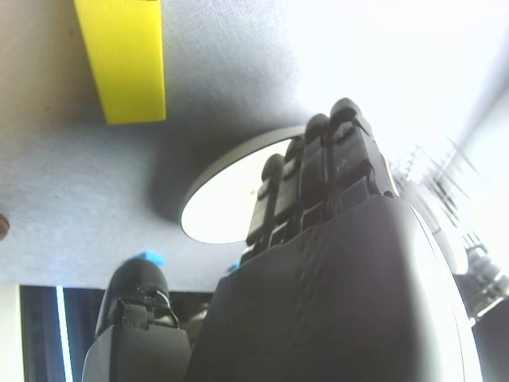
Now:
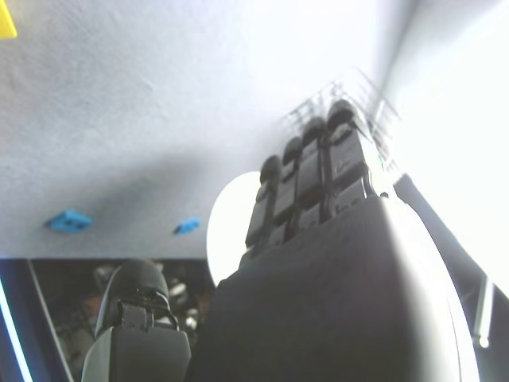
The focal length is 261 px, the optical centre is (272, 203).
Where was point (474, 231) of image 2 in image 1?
out of view
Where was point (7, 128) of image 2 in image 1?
[125, 186]
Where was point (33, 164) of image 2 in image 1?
[135, 214]
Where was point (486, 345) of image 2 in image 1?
out of view
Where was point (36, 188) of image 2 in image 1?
[129, 233]
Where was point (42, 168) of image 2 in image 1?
[141, 217]
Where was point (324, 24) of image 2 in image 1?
[422, 97]
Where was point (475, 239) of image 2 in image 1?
out of view
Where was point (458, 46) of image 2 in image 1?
out of view
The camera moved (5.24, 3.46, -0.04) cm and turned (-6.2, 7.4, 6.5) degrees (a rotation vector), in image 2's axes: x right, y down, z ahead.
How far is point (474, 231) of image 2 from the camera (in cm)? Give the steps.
Same point in image 1: out of view, so can't triangulate
Depth by eye: about 53.9 cm
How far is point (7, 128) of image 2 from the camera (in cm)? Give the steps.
Same point in image 1: (125, 186)
Lens distortion: too large to triangulate
Depth by eye: about 18.5 cm
